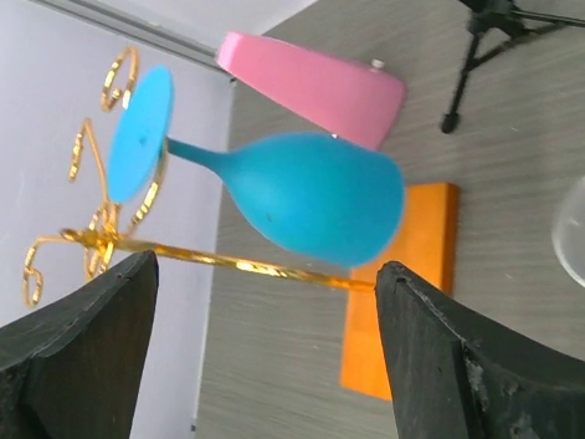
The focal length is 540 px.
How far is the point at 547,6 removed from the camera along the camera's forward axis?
485mm

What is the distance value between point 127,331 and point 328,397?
536 millimetres

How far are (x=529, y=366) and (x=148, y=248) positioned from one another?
0.34 metres

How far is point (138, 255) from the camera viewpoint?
0.14 meters

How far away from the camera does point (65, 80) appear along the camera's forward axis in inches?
32.78

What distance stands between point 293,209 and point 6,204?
0.62m

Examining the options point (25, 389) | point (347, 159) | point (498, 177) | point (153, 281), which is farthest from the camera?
point (498, 177)

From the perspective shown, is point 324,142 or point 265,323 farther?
point 265,323

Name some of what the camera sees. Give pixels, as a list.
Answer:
- blue glass (309, 195)

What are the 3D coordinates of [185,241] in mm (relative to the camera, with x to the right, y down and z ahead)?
(-190, 39, 946)

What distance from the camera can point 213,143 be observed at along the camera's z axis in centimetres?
99.6

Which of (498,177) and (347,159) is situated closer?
(347,159)

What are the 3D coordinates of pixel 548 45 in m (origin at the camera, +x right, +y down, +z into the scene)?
(0.226, -0.154, 0.477)

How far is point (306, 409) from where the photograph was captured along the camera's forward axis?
0.64m

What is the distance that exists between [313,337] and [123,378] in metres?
0.55

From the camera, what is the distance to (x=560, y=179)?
1.469 feet

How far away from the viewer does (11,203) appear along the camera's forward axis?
2.530ft

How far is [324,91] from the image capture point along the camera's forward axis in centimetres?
56.9
